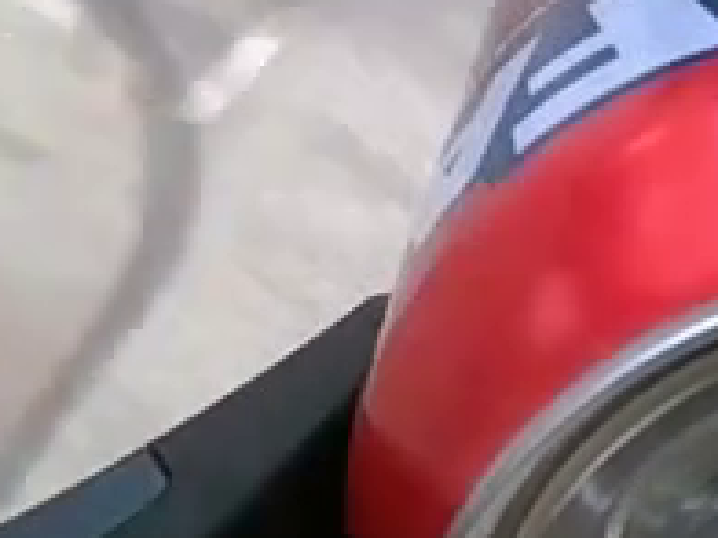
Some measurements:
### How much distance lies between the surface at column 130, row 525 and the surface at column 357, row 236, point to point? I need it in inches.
Around 7.6 inches.

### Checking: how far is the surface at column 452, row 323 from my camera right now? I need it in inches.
3.2 inches, roughly.

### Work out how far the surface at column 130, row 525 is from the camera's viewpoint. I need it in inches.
2.8 inches or so.

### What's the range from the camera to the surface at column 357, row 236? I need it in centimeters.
The camera is 26.4 centimeters from the surface at column 357, row 236.

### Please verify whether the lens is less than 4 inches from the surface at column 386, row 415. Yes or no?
Yes.

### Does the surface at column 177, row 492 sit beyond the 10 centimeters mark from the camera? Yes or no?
No.

